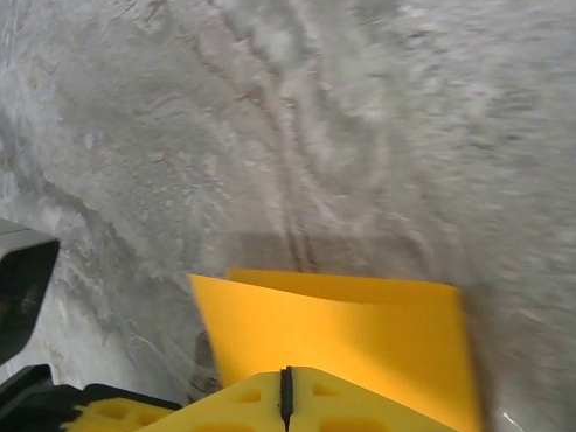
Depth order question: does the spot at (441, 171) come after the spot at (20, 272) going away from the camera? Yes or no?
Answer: no
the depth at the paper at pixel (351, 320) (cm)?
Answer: 12.1
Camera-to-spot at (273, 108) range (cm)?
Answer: 15.0
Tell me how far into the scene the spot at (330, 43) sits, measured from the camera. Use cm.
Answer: 13.3
